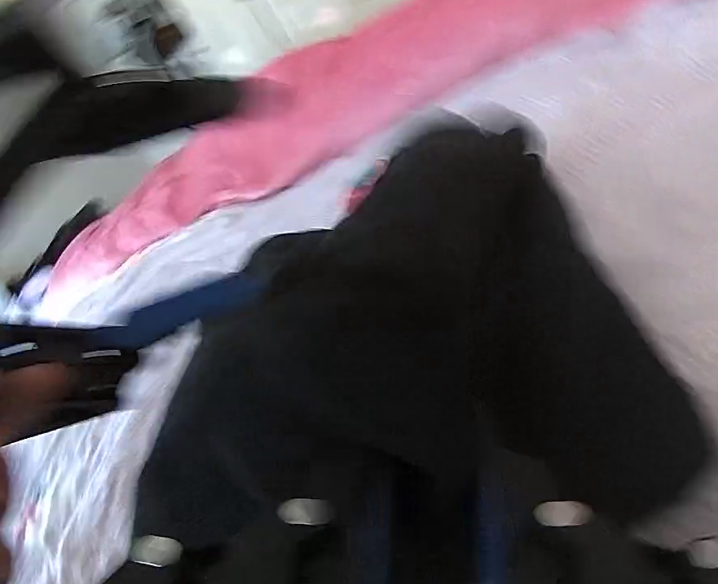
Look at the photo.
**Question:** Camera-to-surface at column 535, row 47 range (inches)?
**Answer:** Estimated at 17.1 inches.

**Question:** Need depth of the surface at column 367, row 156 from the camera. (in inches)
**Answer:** It's roughly 18.9 inches from the lens.

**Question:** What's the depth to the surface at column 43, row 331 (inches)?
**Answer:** Estimated at 5.8 inches.

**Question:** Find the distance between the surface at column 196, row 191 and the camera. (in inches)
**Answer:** The surface at column 196, row 191 sits about 28.7 inches away.

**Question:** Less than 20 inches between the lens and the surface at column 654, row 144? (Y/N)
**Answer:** Y

